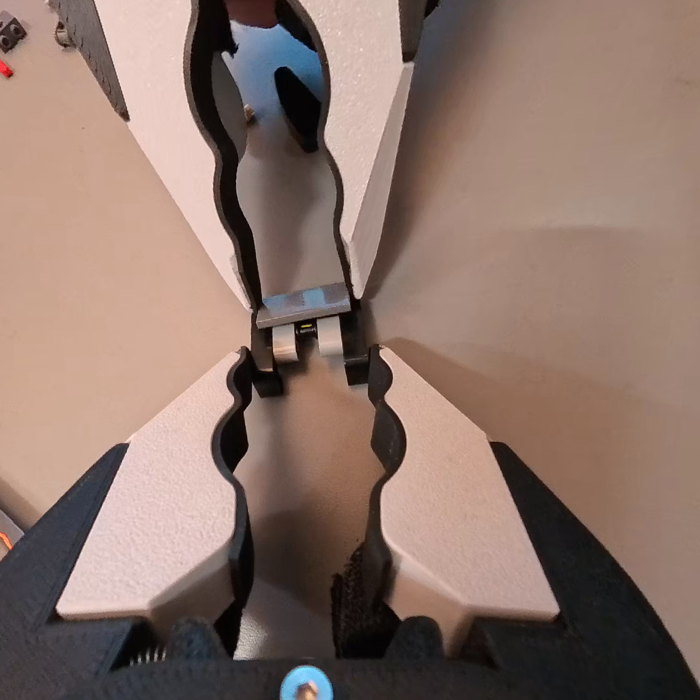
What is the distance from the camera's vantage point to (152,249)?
178 millimetres

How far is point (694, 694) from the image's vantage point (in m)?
0.05

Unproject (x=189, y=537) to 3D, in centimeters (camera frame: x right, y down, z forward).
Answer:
(-2.7, 3.2, 6.7)

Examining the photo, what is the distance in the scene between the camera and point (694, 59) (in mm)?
187

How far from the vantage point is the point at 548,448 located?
141mm

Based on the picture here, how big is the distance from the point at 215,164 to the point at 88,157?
0.385ft

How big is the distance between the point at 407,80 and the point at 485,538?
0.11 metres

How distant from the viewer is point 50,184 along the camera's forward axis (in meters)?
0.19

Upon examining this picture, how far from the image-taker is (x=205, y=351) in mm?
161

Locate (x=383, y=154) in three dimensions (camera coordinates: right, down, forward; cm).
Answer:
(0.8, -5.1, 12.4)

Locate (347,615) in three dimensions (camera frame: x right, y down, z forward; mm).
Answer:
(-1, 83, 125)

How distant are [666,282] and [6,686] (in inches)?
7.69

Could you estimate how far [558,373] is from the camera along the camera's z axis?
14.9 cm

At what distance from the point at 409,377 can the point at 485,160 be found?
10.8 centimetres

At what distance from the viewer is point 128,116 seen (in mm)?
119

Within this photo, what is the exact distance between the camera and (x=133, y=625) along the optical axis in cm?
5.4
